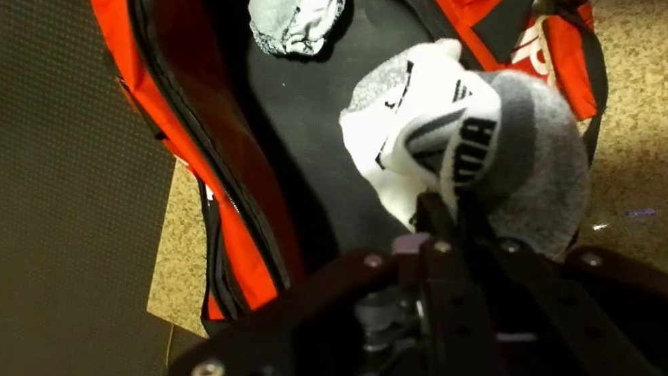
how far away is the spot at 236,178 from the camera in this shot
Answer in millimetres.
390 millimetres
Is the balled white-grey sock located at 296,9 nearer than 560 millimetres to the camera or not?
yes
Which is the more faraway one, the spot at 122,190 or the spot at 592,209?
the spot at 122,190
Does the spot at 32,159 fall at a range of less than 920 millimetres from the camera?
no
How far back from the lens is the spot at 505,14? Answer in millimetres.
350 millimetres
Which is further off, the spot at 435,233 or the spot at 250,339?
the spot at 435,233
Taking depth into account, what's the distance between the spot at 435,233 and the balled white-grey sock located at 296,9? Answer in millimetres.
356 millimetres
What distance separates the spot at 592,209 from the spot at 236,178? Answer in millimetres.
361 millimetres
